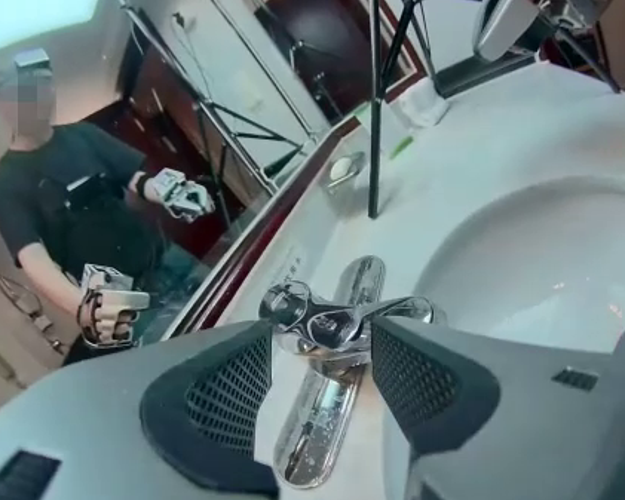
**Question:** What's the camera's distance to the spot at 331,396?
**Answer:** 20.7 cm

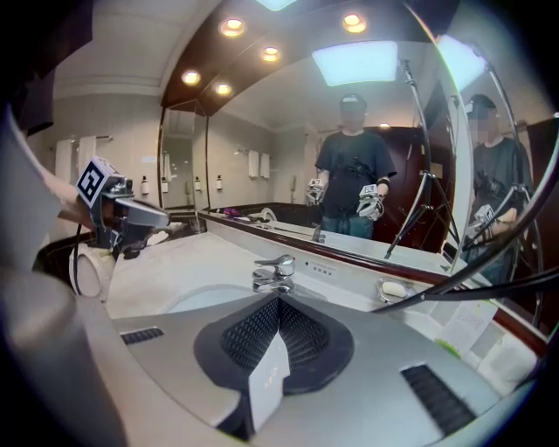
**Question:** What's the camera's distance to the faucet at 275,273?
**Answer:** 35.6 cm

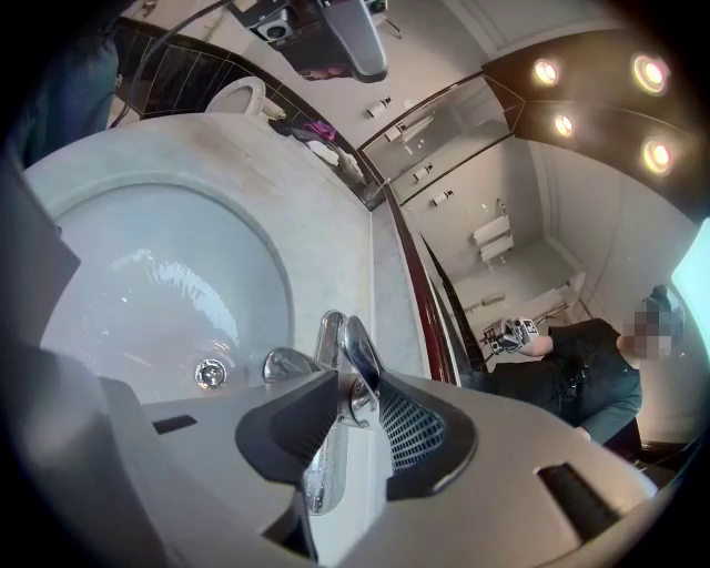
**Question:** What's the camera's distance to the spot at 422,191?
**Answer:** 113.7 cm

